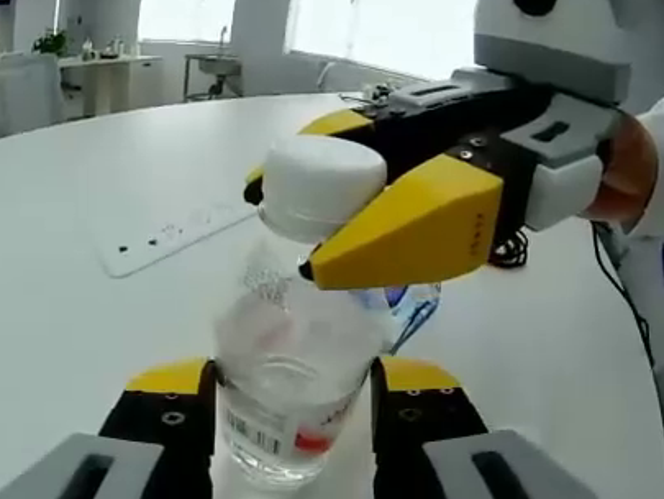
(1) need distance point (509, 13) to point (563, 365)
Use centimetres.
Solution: 32.0 centimetres
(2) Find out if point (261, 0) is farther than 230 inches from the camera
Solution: No
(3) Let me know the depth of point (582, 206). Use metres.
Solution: 0.092 metres
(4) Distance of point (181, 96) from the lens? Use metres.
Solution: 3.053 metres
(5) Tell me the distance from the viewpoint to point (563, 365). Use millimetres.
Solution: 281 millimetres
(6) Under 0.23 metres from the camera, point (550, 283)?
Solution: No
